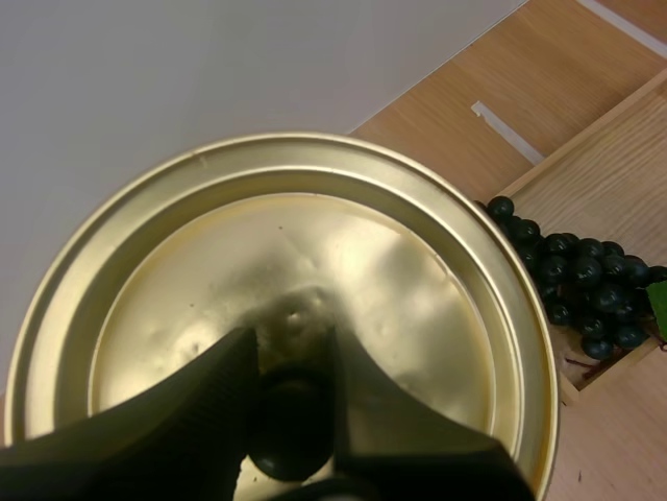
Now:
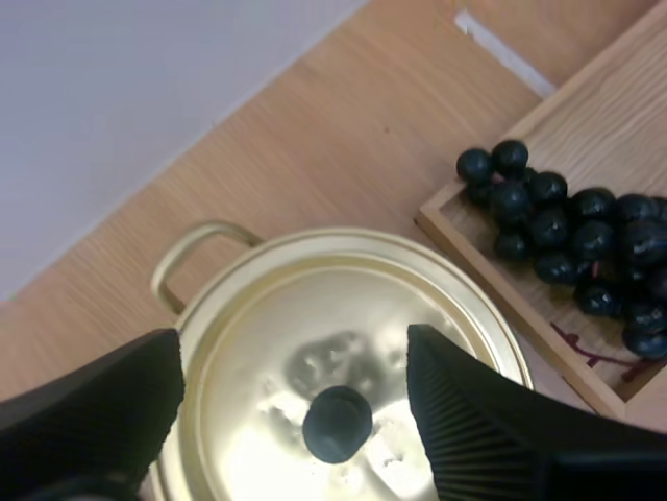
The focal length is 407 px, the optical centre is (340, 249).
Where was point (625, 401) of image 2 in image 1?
[579, 391]
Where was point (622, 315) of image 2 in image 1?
[575, 325]
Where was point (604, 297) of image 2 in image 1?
[564, 312]
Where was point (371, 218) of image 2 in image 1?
hidden
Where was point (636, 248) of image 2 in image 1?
[580, 275]
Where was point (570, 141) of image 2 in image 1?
[552, 198]
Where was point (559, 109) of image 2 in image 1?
[543, 174]
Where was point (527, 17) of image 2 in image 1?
[526, 105]
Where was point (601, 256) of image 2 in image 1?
[560, 281]
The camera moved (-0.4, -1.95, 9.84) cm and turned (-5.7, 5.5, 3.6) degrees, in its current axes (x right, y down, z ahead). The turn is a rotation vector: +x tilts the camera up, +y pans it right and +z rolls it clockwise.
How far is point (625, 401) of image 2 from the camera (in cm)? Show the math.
Same point in image 1: (579, 391)
Lens distortion: small
With the camera's turn undone = (579, 391) rotated by (5.7, -5.5, -3.6) degrees = (530, 328)
Shift in x = 530 - 625 = -95 px
Pixels from centre = 530 - 340 = 190 px
Depth = (focal length · move right - pixels from centre · move ahead) / shift = (407 · (-0.4) - 190 · 9.84) / (-95) = (-162.8 - 1869.6) / (-95) = -2032.4 / (-95) = 21.4 cm
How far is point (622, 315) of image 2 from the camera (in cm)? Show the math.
Same point in image 1: (575, 325)
Lens distortion: small
With the camera's turn undone = (575, 325) rotated by (5.7, -5.5, -3.6) degrees = (526, 268)
Shift in x = 526 - 622 = -96 px
Pixels from centre = 526 - 340 = 186 px
Depth = (focal length · move right - pixels from centre · move ahead) / shift = (407 · (-0.4) - 186 · 9.84) / (-96) = (-162.8 - 1830.24) / (-96) = -1993.04 / (-96) = 20.8 cm
